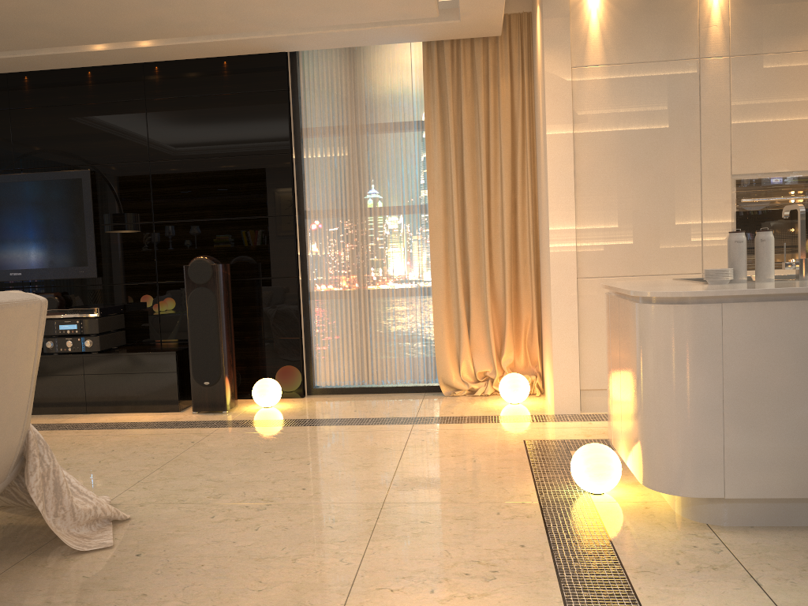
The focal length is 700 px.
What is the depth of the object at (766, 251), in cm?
283.9
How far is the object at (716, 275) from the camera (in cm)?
283.4
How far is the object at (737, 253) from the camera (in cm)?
285.1
